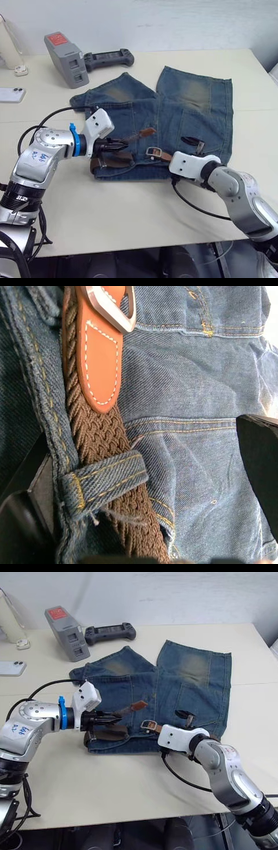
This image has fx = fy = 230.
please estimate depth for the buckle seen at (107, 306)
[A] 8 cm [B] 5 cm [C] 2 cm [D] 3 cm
[A] 8 cm
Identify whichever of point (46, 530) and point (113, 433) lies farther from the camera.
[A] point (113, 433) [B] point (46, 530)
[A] point (113, 433)
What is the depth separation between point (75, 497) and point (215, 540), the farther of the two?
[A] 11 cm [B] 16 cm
[A] 11 cm
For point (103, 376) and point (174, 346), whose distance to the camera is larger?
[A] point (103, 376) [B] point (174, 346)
[B] point (174, 346)
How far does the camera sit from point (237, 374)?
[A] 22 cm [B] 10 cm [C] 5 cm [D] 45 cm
[A] 22 cm
